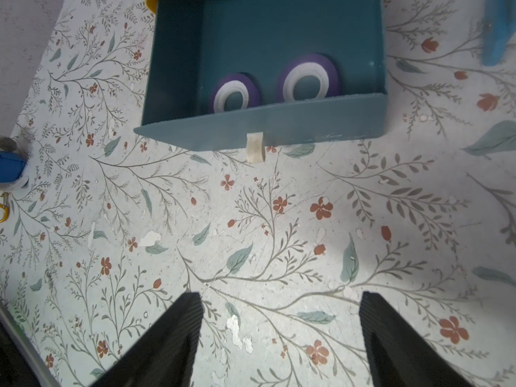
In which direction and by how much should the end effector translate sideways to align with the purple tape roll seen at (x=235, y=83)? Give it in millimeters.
left: 46
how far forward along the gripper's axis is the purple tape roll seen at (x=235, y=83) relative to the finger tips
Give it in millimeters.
181
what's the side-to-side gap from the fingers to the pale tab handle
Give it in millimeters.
left: 19
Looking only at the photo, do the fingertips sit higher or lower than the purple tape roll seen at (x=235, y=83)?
lower
